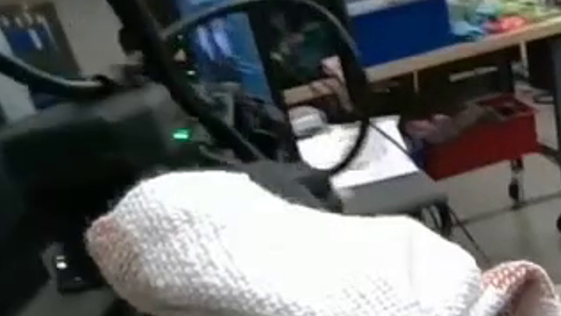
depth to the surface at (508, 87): 2974 mm
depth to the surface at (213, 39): 1158 mm
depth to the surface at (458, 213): 3172 mm
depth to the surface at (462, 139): 2663 mm
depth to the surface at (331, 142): 1328 mm
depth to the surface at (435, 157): 2679 mm
